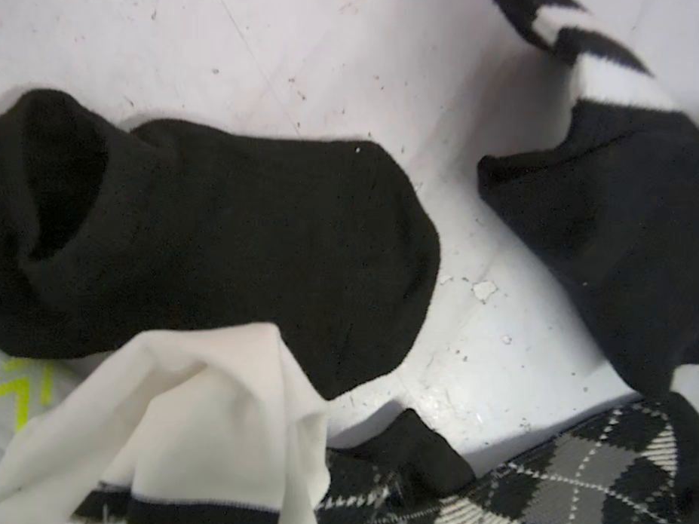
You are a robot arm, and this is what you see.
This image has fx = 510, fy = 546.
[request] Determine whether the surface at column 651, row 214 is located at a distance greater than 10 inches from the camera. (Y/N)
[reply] N
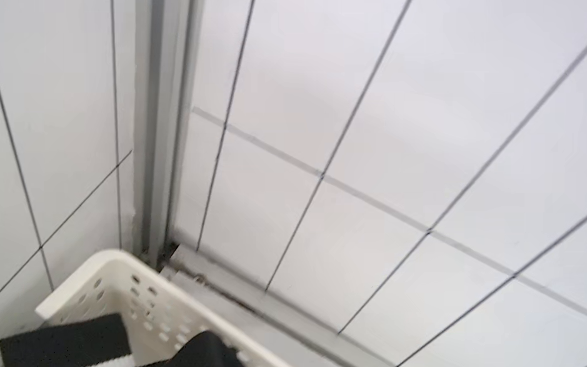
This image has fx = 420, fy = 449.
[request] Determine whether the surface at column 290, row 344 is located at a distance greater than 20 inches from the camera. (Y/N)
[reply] N
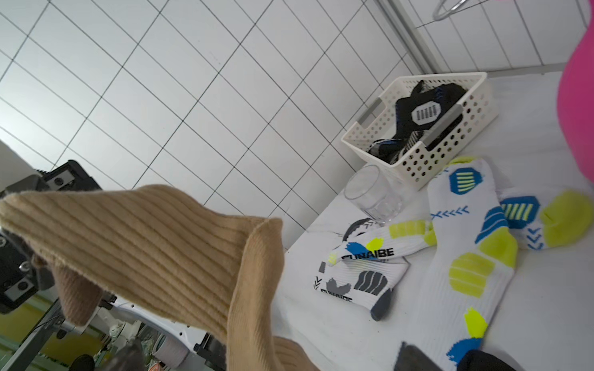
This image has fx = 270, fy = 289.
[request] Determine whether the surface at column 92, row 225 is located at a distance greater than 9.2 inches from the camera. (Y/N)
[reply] N
